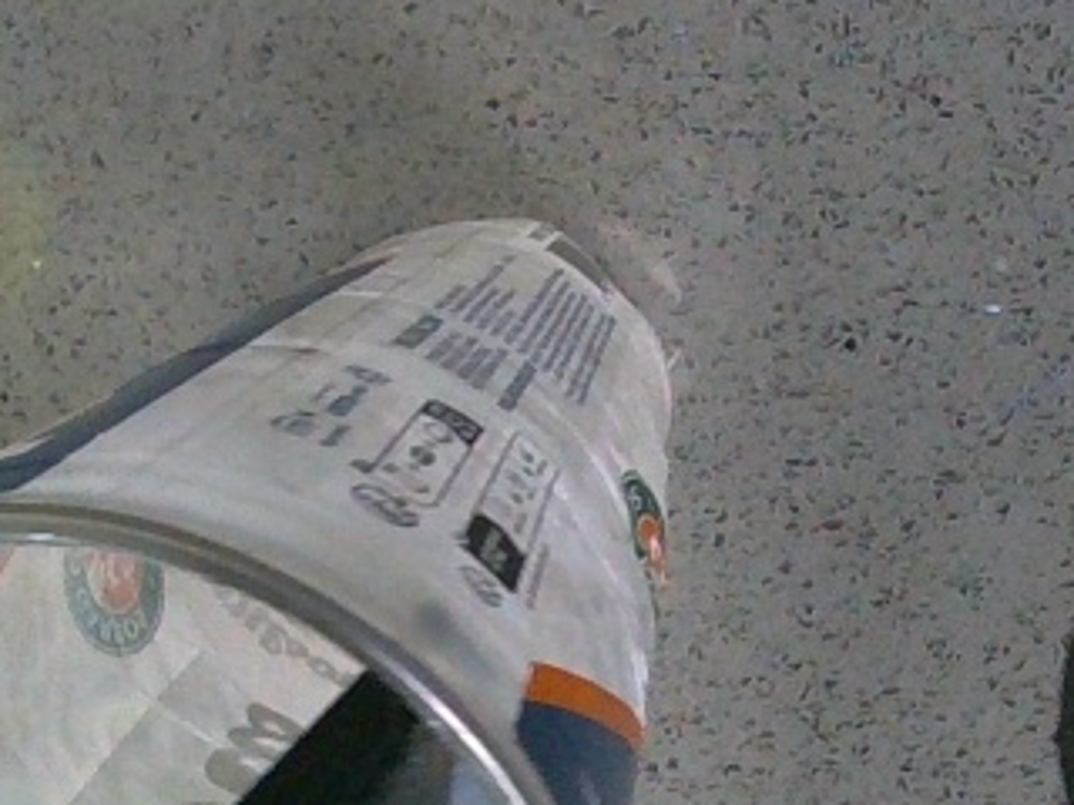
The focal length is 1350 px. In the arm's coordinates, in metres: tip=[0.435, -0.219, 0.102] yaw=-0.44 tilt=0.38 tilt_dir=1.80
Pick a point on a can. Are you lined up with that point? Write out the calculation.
Can: pixel (387, 471)
Spot straight below the gripper: (872, 303)
Gap right in the picture ≈ -0.029 m
Gap up in the picture ≈ 0.013 m (as if seen from straight overhead; perspective puts the point's pixel below the landing spot)
Picture right, in the arm's axes = (cos(yaw), sin(yaw)) = (cos(-0.44), sin(-0.44)) = (0.905, -0.426)
Picture up, in the arm's axes = (-sin(yaw), cos(yaw)) = (0.426, 0.905)
Move = gap right × picture right + gap up × picture up = -0.029 × (0.905, -0.426) + 0.013 × (0.426, 0.905) = (-0.021, 0.024) m
Goal = tip + move = (0.435, -0.219) + (-0.021, 0.024) = (0.414, -0.195) m
Distance to move = √((-0.021)² + 0.024²) = 0.032 m
Lined up (within 0.02 m)? 0.032 ≥ 0.02, so no
